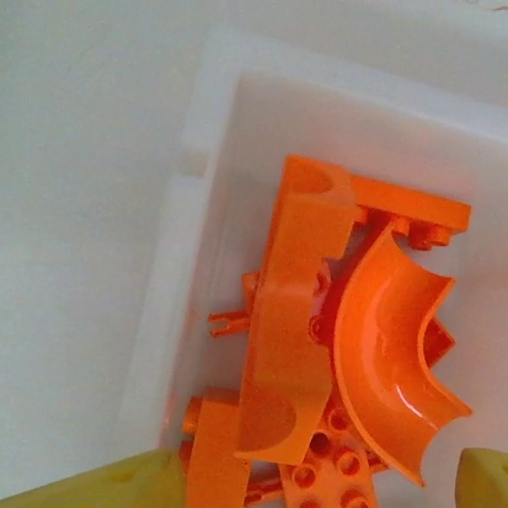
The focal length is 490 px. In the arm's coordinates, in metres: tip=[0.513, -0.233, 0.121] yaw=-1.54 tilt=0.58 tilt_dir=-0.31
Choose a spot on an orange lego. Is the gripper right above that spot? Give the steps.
Orange lego: pixel (217, 476)
Spot straight below the gripper: (285, 431)
Offset right in the image ≈ -0.019 m
Offset up in the image ≈ -0.015 m
Image right, in the arm's axes = (cos(yaw), sin(yaw)) = (cos(-1.54), sin(-1.54)) = (0.031, -1.000)
Image up, in the arm's axes = (-sin(yaw), cos(yaw)) = (1.000, 0.031)
Move = offset right × image right + offset up × image up = -0.019 × (0.031, -1.000) + (-0.015) × (1.000, 0.031) = (-0.016, 0.019) m
Target = tip + move = (0.513, -0.233) + (-0.016, 0.019) = (0.497, -0.214) m
Distance to move = √((-0.016)² + 0.019²) = 0.025 m
Lined up (within 0.02 m)? 0.025 ≥ 0.02, so no
